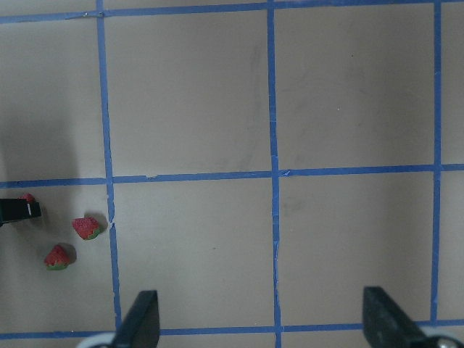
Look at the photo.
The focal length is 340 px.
lateral gap from the gripper to the strawberry at (85, 226)	left: 22 cm
the strawberry at (85, 226) approach depth from the jaw tips	31 cm
